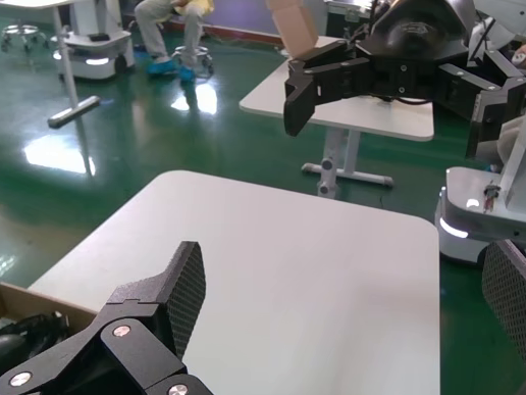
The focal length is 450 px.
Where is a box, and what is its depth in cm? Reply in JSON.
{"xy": [291, 15], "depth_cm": 166.8}
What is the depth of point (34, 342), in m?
0.519
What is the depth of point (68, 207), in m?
2.055
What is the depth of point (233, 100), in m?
3.458
